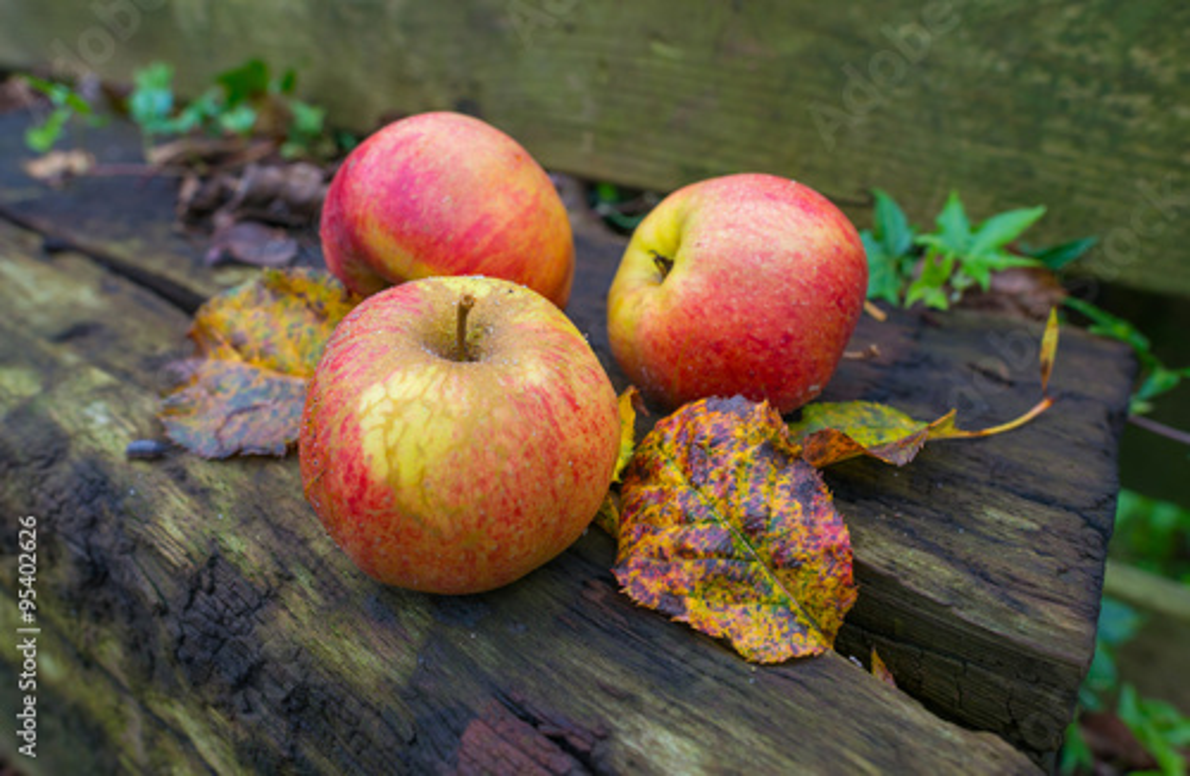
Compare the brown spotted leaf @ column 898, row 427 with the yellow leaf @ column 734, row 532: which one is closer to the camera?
The yellow leaf

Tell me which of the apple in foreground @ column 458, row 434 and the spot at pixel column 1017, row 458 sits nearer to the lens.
The apple in foreground @ column 458, row 434

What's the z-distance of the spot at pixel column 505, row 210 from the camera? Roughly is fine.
11 in

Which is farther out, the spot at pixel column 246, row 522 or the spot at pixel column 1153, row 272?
The spot at pixel column 1153, row 272

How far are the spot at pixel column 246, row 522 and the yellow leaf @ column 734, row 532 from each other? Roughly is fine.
5 in

